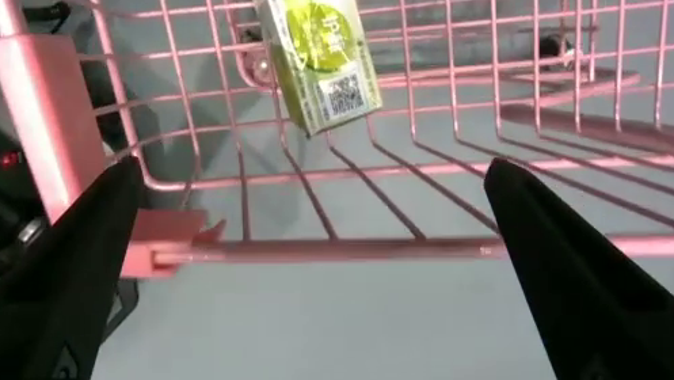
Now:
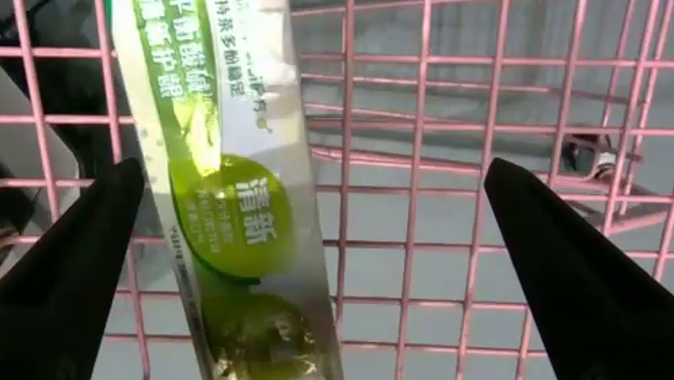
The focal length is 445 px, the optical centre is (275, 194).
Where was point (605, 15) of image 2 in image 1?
out of view
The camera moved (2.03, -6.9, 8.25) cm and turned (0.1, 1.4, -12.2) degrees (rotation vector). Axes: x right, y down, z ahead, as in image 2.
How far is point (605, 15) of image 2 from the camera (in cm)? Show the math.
Match in image 1: out of view, so can't triangulate
Depth: about 65.5 cm
